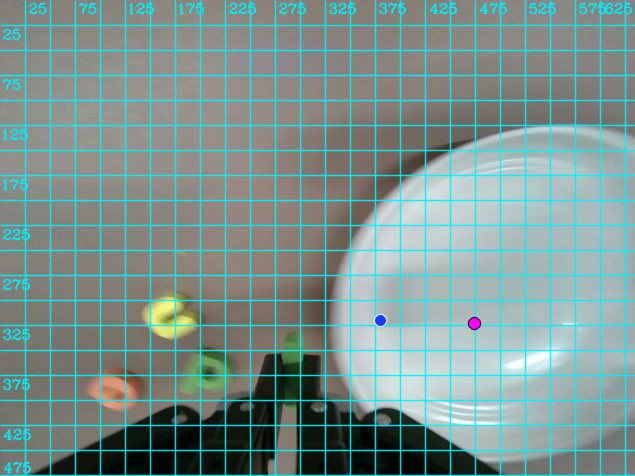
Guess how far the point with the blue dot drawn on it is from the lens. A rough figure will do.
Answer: The depth is 0.22 meters.
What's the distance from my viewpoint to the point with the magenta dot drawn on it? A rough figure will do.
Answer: The depth is 0.23 meters.
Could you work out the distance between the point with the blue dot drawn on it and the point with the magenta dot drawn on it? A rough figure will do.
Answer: 0.06 meters
